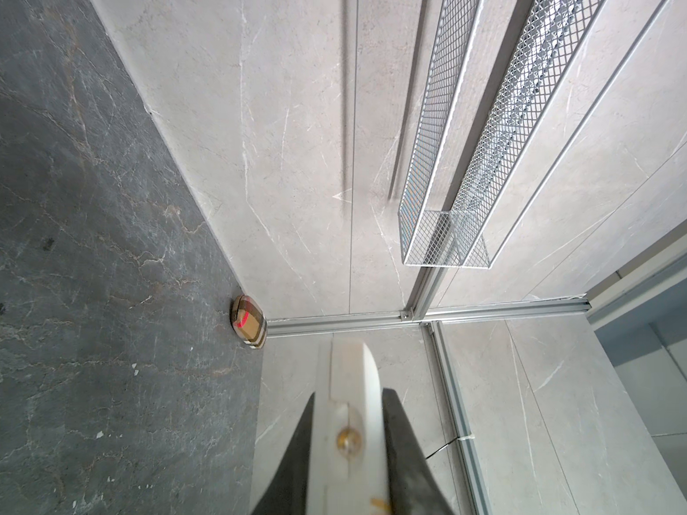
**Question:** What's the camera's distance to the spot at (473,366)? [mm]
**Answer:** About 795 millimetres

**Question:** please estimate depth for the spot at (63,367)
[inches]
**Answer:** About 8.4 inches

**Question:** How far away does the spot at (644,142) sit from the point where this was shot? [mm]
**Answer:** About 418 millimetres

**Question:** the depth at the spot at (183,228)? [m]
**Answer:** About 0.379 metres

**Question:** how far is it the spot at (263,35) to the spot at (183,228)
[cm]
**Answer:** About 22.9 centimetres

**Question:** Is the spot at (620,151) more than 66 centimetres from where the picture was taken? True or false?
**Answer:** False

